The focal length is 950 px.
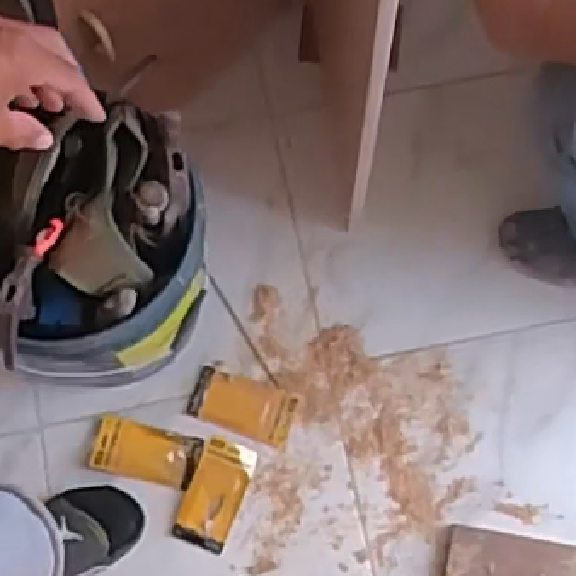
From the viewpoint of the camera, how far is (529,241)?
1.251 metres

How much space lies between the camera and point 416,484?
3.979ft

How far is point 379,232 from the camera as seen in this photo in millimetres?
1310

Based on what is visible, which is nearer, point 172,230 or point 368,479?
point 172,230

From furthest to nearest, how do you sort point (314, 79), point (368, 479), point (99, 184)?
1. point (314, 79)
2. point (368, 479)
3. point (99, 184)

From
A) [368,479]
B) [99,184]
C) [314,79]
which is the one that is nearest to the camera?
[99,184]

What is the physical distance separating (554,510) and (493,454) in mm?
102

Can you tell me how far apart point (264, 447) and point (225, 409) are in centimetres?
7.1

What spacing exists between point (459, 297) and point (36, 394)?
567 mm

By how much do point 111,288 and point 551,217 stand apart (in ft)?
2.037

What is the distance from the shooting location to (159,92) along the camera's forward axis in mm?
1078

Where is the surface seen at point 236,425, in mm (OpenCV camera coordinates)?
(-67, 177, 1226)

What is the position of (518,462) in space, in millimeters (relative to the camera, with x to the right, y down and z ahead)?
(297, 225, 1217)

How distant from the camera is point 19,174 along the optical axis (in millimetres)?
942

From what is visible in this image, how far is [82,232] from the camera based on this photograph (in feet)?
3.121

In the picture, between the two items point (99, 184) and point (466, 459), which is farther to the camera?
point (466, 459)

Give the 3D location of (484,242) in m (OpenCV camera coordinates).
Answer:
(0.265, -0.061, 1.275)

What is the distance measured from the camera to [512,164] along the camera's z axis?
1309 millimetres

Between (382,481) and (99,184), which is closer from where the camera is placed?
(99,184)

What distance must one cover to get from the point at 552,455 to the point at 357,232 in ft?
1.291

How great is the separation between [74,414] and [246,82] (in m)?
0.522

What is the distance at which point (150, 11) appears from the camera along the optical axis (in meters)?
1.006

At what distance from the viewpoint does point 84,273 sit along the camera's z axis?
963 millimetres
